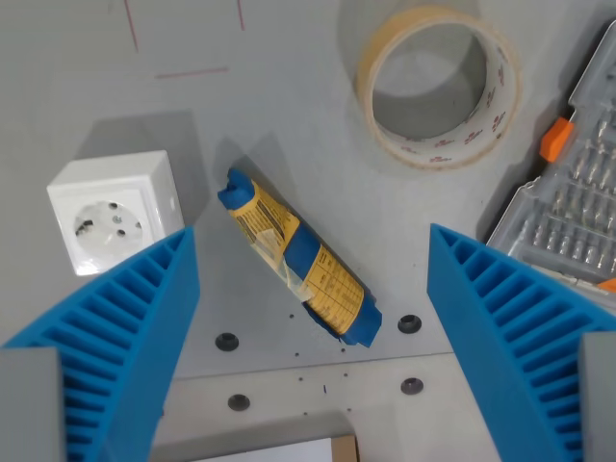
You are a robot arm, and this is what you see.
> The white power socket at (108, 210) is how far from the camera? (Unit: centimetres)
36
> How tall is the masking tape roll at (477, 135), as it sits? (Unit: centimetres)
5
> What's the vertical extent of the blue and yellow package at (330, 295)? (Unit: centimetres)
4
